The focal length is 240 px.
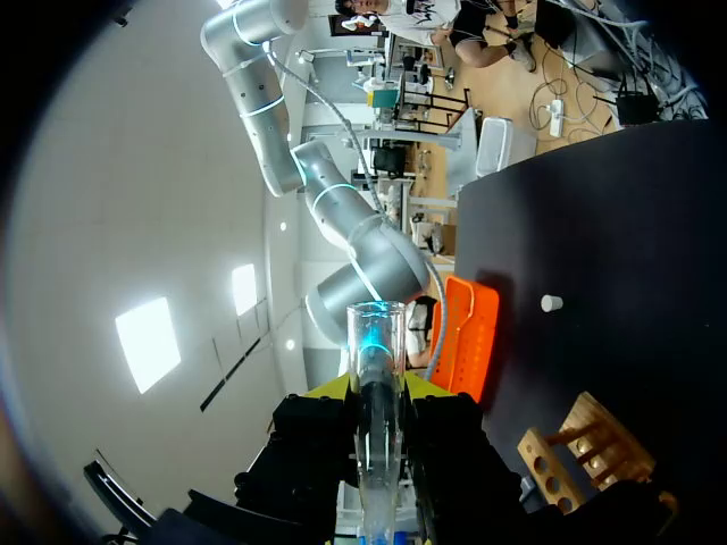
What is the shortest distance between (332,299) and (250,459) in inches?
141.89

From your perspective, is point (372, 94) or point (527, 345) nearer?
point (527, 345)

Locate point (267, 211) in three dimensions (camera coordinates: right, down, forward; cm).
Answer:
(-172.6, -116.3, 347.0)

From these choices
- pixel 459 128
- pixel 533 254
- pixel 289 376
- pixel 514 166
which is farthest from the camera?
pixel 289 376

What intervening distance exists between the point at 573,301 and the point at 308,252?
17.451 ft

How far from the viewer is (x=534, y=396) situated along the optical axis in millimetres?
283

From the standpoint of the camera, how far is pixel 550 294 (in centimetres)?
27.7

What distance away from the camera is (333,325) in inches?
12.52

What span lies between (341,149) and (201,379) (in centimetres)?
514.0

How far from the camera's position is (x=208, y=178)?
1.915m

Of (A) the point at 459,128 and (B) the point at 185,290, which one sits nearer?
(B) the point at 185,290

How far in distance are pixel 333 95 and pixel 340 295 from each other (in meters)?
6.316

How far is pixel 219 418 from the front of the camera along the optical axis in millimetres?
1958

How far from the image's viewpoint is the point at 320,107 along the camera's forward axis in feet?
15.022

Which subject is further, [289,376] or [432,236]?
[289,376]

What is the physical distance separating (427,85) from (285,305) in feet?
15.730

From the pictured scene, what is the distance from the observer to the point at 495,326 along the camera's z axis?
16.92 inches

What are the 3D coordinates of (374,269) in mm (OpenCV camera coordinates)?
(-1, -20, 326)

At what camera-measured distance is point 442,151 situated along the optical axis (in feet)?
9.277

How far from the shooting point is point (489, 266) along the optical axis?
0.468 meters

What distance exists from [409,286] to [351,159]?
213.15 inches

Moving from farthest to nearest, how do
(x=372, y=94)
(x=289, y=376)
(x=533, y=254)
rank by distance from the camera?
(x=289, y=376)
(x=372, y=94)
(x=533, y=254)

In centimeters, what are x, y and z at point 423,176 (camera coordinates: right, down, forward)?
(84.5, -191.1, 392.2)
